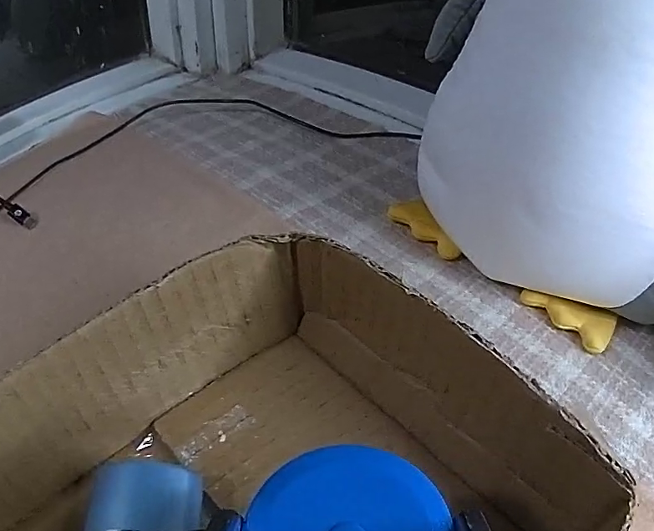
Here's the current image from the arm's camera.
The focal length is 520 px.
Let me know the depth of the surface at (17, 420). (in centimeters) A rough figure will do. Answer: 16 centimeters
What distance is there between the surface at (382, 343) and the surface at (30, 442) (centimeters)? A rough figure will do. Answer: 14 centimeters
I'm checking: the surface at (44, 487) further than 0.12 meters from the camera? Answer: Yes
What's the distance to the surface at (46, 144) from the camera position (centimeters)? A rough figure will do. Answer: 44 centimeters
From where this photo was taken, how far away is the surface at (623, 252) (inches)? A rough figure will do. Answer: 9 inches
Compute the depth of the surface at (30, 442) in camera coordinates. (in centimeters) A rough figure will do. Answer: 16 centimeters
